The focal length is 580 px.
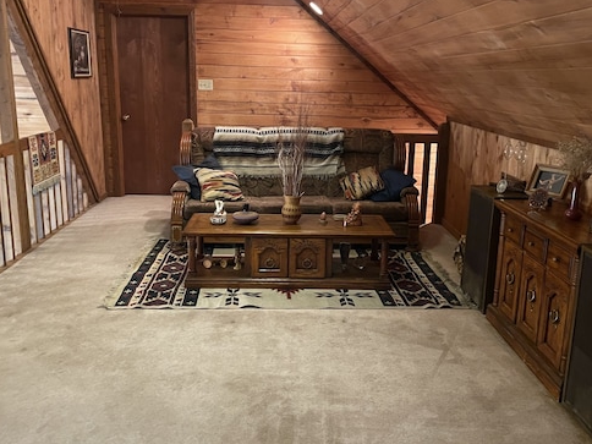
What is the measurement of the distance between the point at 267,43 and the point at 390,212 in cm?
263

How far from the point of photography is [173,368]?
8.99 ft

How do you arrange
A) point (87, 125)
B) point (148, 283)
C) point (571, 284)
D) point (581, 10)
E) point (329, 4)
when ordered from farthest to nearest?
point (87, 125) > point (329, 4) > point (148, 283) > point (571, 284) > point (581, 10)

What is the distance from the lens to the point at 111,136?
641 centimetres

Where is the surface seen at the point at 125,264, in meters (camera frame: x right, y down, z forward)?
(-1.24, 0.31, 4.17)

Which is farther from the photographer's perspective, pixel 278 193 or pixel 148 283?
pixel 278 193

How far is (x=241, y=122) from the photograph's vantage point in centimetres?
638

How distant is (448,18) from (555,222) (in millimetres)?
1101

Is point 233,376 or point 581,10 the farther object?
point 233,376

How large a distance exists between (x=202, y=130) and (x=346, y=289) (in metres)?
2.27

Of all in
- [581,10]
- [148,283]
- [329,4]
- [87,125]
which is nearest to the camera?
[581,10]

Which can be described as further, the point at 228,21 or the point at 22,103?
the point at 228,21

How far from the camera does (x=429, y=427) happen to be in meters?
2.34

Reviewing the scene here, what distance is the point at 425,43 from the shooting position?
346 cm

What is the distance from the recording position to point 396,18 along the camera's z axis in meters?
3.44

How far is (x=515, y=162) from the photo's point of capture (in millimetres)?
3979

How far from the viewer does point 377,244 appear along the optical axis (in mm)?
4605

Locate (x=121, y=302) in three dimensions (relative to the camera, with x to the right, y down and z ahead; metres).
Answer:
(-1.06, 0.49, 3.49)

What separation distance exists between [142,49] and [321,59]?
1.97 metres

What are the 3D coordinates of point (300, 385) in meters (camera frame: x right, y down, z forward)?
(0.02, 0.74, 2.62)

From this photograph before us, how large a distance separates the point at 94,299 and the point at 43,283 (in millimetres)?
501

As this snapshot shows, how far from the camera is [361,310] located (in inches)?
138

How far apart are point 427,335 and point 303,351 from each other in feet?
2.35
